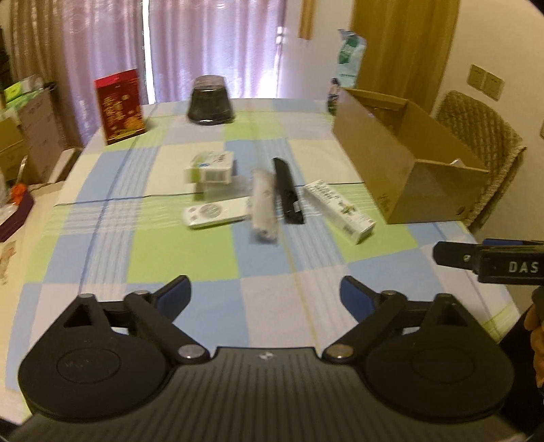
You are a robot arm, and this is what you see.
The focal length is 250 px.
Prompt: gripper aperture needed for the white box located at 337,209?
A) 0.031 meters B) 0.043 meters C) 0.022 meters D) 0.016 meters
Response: B

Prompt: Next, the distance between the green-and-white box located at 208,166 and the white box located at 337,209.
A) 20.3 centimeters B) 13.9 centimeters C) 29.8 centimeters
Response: A

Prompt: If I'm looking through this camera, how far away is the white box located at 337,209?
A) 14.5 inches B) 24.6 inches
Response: A

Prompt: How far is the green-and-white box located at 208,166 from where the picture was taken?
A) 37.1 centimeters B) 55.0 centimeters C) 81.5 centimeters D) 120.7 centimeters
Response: A

